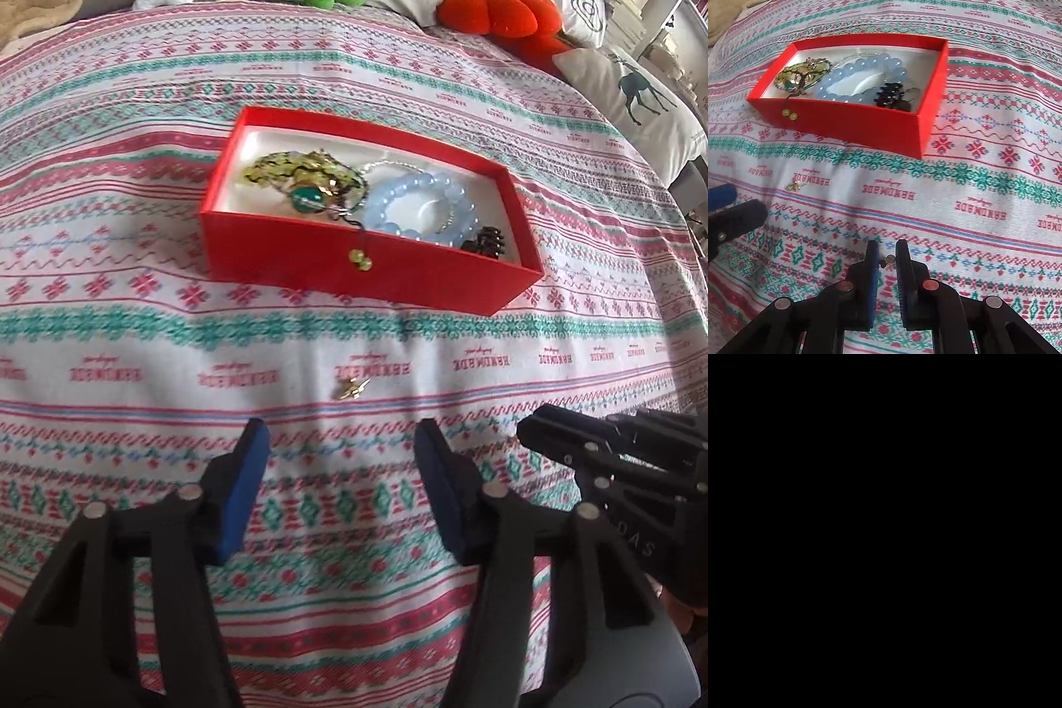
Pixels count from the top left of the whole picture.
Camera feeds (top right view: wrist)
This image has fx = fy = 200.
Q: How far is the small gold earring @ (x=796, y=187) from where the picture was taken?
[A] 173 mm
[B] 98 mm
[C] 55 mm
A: [A] 173 mm
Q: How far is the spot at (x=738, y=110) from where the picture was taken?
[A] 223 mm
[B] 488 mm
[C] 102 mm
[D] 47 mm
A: [A] 223 mm
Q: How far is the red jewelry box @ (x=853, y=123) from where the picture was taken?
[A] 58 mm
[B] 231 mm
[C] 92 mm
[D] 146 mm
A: [D] 146 mm
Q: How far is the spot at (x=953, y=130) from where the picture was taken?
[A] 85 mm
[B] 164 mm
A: [B] 164 mm
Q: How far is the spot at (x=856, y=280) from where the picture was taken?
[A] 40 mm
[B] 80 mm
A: [B] 80 mm
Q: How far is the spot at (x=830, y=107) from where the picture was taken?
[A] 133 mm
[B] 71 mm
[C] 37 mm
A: [A] 133 mm
